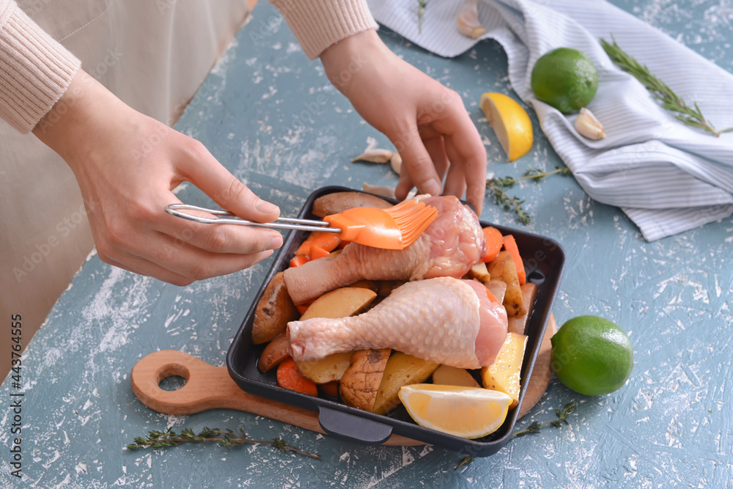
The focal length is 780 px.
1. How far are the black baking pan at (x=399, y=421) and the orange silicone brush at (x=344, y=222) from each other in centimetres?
14 centimetres
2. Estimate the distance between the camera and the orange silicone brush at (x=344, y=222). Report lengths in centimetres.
54 centimetres
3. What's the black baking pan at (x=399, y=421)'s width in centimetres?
21 centimetres
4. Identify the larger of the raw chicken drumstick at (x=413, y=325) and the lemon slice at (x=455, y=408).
The raw chicken drumstick
